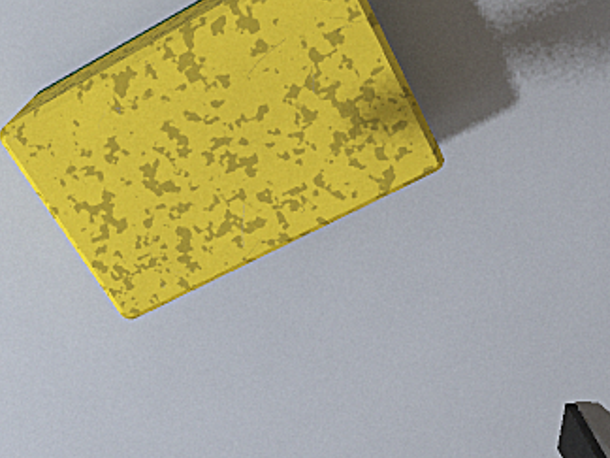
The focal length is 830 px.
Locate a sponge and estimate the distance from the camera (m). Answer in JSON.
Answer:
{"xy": [224, 130], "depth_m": 0.207}

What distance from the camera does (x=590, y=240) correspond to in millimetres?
268

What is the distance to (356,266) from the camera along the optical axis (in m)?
0.268

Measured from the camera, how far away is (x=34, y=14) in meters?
0.231

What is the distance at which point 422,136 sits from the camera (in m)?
0.210

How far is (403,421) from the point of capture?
0.960 ft

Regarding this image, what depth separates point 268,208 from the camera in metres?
0.216

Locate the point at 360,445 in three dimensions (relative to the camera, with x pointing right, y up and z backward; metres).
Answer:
(0.019, -0.076, -0.296)

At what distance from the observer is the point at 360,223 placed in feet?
0.858

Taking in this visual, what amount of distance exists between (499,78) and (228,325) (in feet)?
0.376

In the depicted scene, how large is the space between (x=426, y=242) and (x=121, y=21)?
11.5 cm

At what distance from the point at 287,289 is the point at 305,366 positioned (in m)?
0.030

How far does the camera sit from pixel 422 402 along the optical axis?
290 millimetres

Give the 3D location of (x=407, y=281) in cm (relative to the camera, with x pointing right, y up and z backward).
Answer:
(3.3, -1.7, -27.1)
